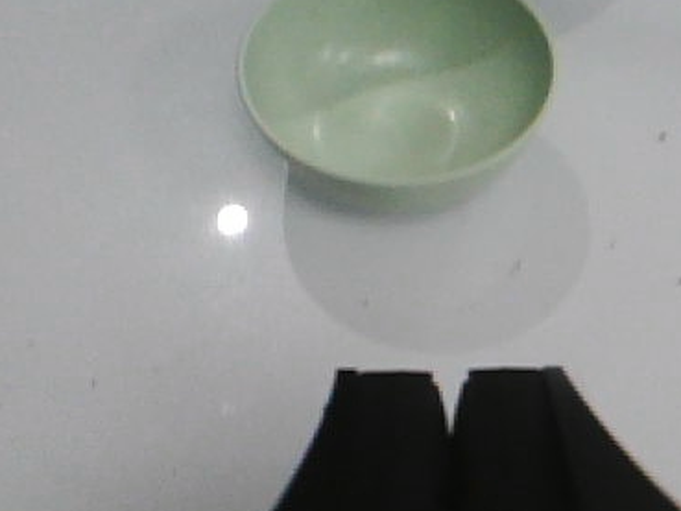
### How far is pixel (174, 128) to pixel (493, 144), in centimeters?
15.2 cm.

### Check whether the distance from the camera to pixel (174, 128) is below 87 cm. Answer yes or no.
Yes.

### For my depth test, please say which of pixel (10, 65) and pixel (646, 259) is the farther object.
Pixel (10, 65).

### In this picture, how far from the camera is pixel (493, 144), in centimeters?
41.2 cm.

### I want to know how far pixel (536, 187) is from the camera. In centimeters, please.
41.4 cm.

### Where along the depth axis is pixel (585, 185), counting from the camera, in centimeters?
41.3 cm.

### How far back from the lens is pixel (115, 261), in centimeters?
40.3 cm.

